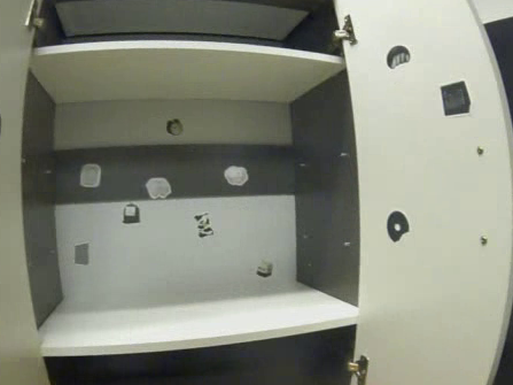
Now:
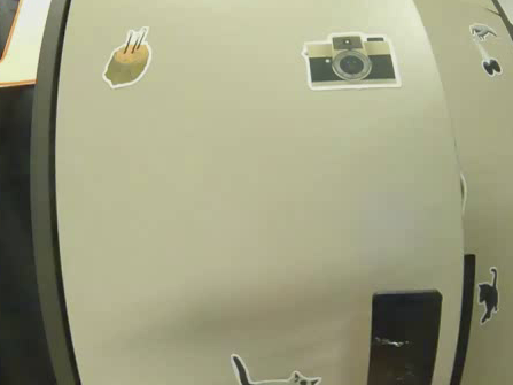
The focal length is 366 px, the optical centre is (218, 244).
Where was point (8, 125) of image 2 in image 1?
out of view
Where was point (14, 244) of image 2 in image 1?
out of view
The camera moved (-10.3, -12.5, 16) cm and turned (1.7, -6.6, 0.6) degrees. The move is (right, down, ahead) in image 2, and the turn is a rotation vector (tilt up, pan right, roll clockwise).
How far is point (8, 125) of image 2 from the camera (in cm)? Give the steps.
Match in image 1: out of view, so can't triangulate
Estimated depth ≈ 53.3 cm
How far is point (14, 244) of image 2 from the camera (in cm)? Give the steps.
Match in image 1: out of view, so can't triangulate
Estimated depth ≈ 56.6 cm
